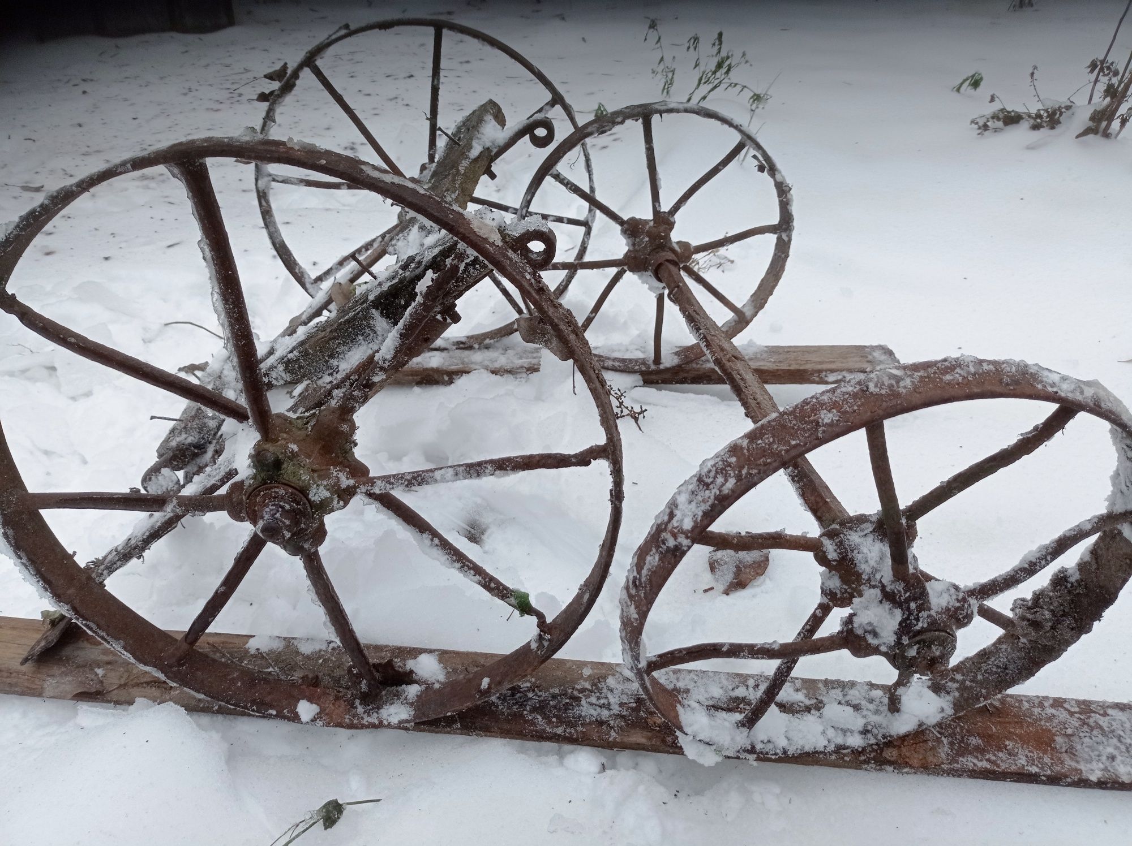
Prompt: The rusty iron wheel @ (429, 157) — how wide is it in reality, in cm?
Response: 52.7

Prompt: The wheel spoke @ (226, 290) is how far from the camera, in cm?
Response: 79.1

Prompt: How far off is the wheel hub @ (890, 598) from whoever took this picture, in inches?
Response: 31.3

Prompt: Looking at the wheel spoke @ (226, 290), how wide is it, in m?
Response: 0.021

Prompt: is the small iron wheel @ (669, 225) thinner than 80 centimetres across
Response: yes

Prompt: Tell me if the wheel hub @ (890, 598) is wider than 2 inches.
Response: yes

